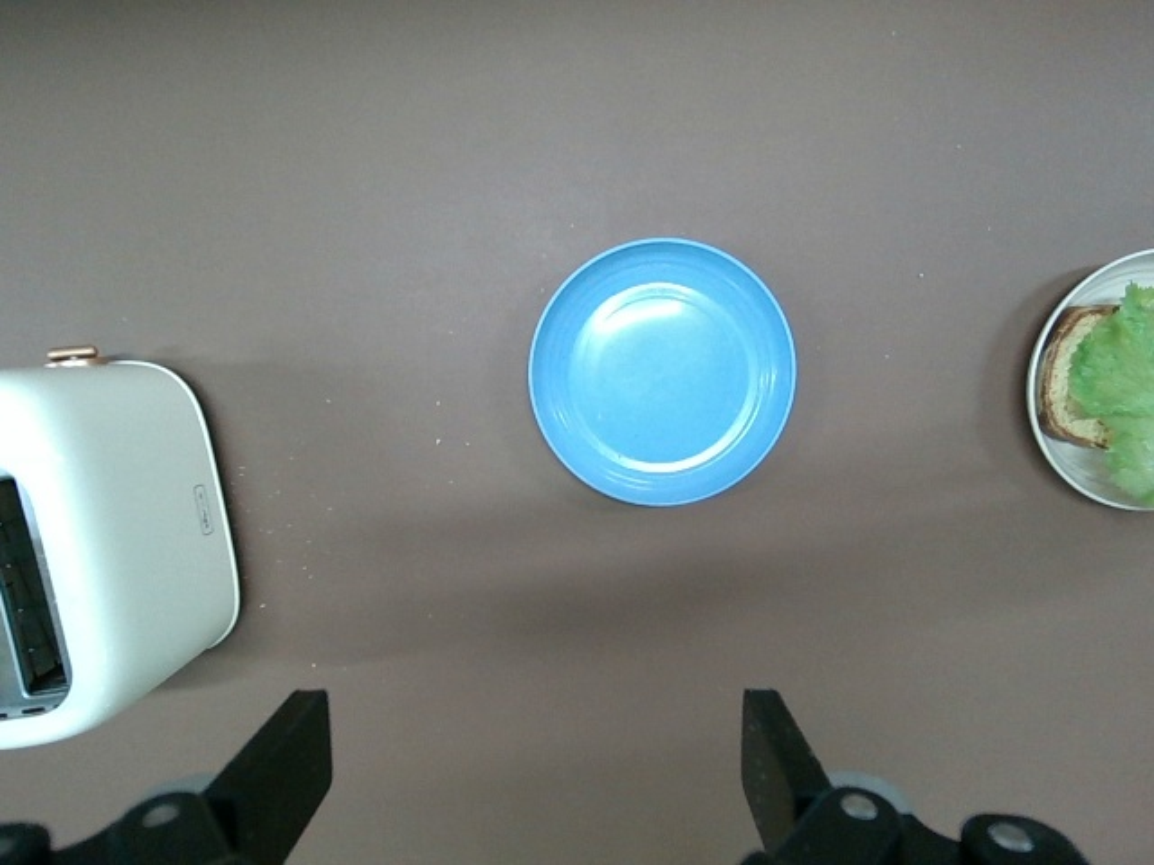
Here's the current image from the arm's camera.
Turning the photo upside down by flipping it top to bottom, on which side would the toaster appear, right or left?

left

Does dragging the toaster leftward take it away from the middle of the image?

yes

